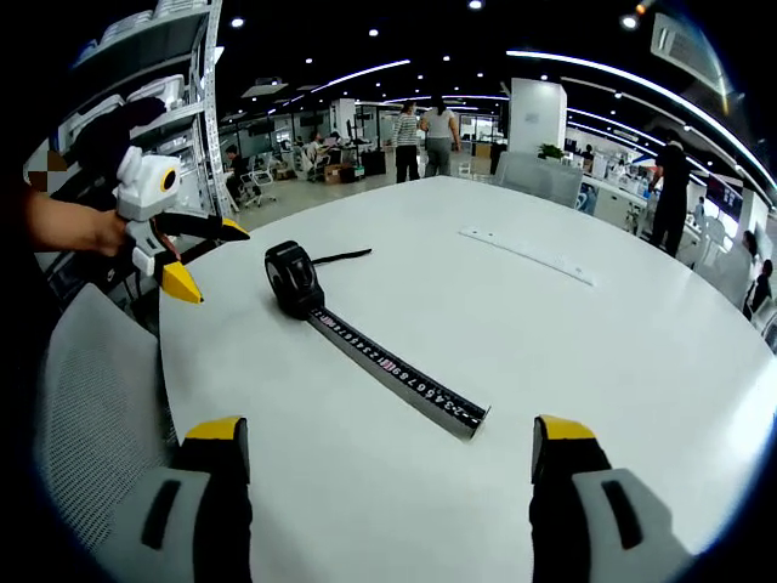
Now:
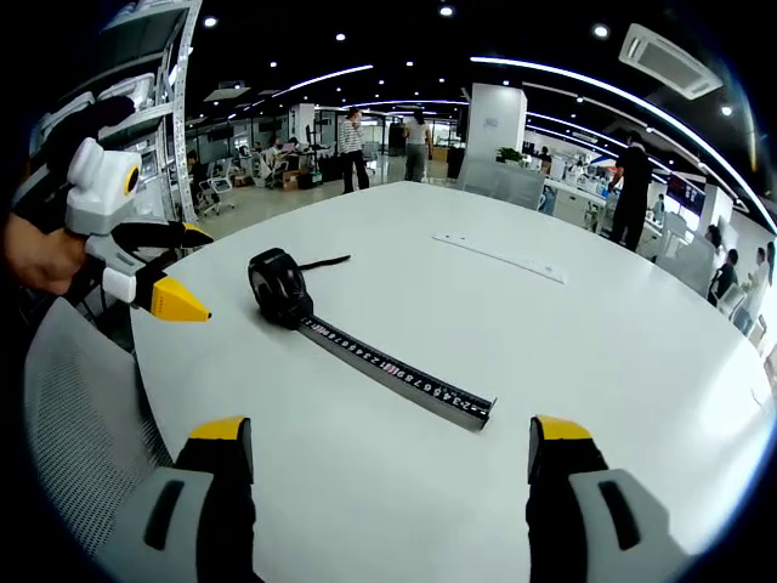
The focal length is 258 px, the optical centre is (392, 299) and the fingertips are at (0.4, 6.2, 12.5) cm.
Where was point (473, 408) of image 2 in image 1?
[465, 414]
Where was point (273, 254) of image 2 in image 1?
[287, 246]
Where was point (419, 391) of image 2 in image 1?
[412, 391]
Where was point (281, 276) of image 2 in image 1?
[291, 268]
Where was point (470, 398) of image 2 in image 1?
[463, 404]
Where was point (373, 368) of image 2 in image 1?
[371, 363]
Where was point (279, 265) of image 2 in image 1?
[290, 257]
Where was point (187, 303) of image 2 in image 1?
[184, 285]
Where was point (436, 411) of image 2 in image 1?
[427, 413]
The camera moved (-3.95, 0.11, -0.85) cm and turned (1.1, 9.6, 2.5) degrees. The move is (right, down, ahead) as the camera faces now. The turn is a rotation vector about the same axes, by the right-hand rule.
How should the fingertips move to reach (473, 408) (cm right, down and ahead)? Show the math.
Match in image 1: (465, 414)
Lens distortion: small
Corrected for the turn = (465, 414) rotated by (-1.1, -9.6, -2.5) degrees = (425, 414)
Disparity in x = 425 - 473 = -48 px
Pixels from centre = 425 - 392 = 33 px
Depth = (focal length * move right - pixels from centre * move ahead) / disparity = (258 * (-3.95) - 33 * (-0.85)) / (-48) = (-1019.1 - (-28.05)) / (-48) = -991.05 / (-48) = 20.6 cm
Right of the camera ~ 7.3 cm
Down from the camera ~ 9.7 cm
Offset = (right, down, depth) - fingertips = (7.3, 9.7, 20.6) - (0.4, 6.2, 12.5) = (6.9, 3.5, 8.1) cm
Between the fingers? no
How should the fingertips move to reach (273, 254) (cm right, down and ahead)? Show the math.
Match in image 1: (287, 246)
Lens distortion: small
Corrected for the turn = (287, 246) rotated by (-1.1, -9.6, -2.5) degrees = (231, 253)
Disparity in x = 231 - 273 = -42 px
Pixels from centre = 231 - 392 = -161 px
Depth = (focal length * move right - pixels from centre * move ahead) / disparity = (258 * (-3.95) - (-161) * (-0.85)) / (-42) = (-1019.1 - 136.85) / (-42) = -1155.95 / (-42) = 27.5 cm
Right of the camera ~ -13.8 cm
Down from the camera ~ -5.3 cm
Offset = (right, down, depth) - fingertips = (-13.8, -5.3, 27.5) - (0.4, 6.2, 12.5) = (-14.2, -11.5, 15.0) cm
Between the fingers? no
